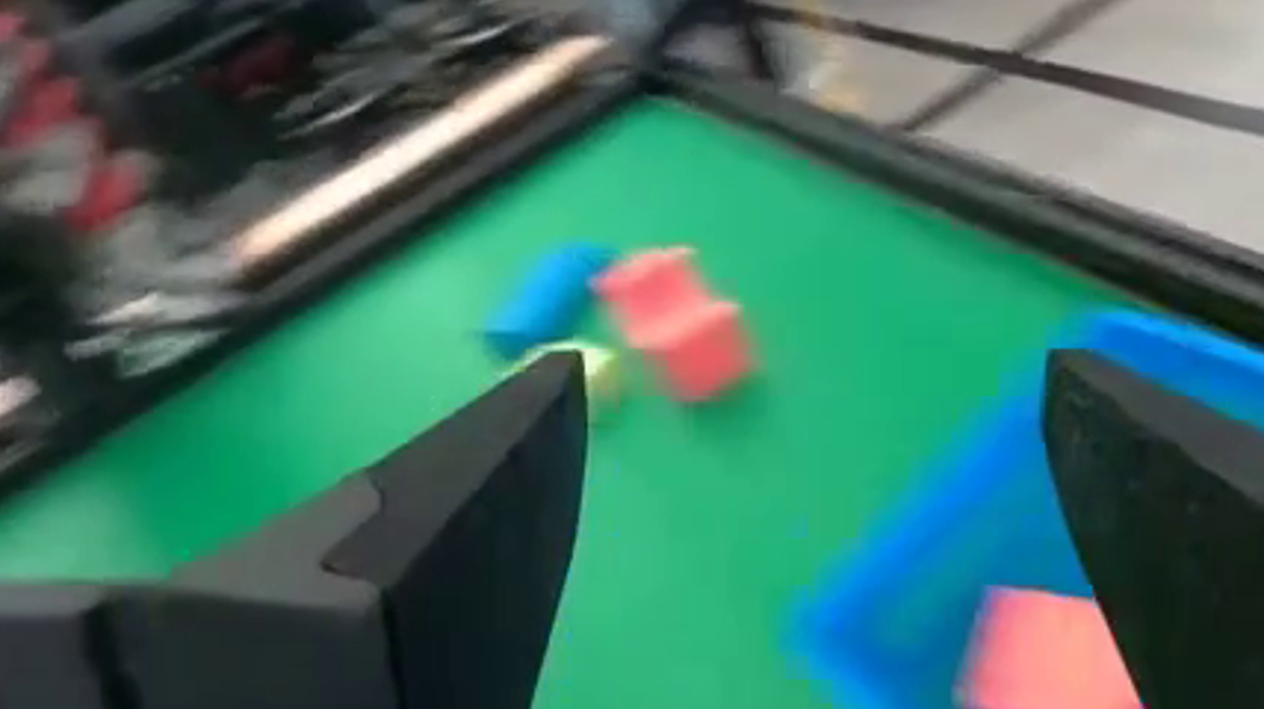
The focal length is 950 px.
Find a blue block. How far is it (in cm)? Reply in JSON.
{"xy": [541, 317], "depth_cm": 40.4}
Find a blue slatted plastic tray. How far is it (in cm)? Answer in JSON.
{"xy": [973, 533], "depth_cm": 20.9}
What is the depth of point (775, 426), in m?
0.323
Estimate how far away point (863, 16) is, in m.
2.588
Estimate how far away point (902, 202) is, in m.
0.399
